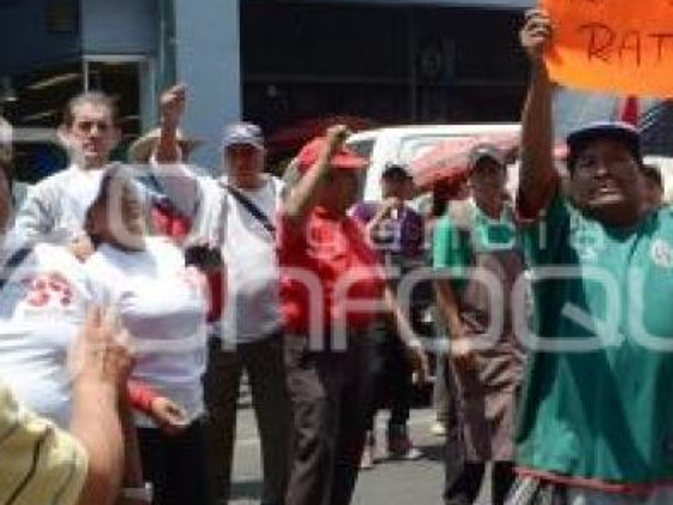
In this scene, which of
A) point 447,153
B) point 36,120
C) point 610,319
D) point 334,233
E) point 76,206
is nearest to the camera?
point 610,319

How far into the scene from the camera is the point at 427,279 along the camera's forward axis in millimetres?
10635

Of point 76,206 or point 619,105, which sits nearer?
point 76,206

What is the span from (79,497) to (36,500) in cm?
8

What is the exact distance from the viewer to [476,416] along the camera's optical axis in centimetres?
716

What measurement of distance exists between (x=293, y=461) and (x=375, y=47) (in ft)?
53.2

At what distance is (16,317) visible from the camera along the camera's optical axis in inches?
136

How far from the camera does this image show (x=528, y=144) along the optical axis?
3.55 m

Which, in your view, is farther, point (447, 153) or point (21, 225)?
point (447, 153)

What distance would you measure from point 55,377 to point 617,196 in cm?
147

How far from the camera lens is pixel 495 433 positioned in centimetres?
711

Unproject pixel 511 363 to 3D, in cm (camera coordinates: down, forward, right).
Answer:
(55, 719, 85)

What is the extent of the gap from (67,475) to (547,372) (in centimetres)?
192

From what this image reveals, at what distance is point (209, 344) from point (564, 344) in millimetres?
2952

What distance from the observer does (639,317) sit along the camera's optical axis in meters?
3.64

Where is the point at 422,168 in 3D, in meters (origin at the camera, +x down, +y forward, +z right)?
(-0.69, 11.97, 0.70)

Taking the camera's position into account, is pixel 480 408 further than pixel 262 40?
No

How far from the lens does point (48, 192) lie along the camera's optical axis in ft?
18.9

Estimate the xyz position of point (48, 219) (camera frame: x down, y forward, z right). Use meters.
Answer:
(-0.13, 5.71, -1.13)

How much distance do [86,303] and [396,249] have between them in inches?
287

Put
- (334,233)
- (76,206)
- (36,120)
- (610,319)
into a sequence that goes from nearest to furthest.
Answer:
(610,319) < (76,206) < (334,233) < (36,120)

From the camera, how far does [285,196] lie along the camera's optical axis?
6.38m

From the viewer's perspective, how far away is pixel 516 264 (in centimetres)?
729
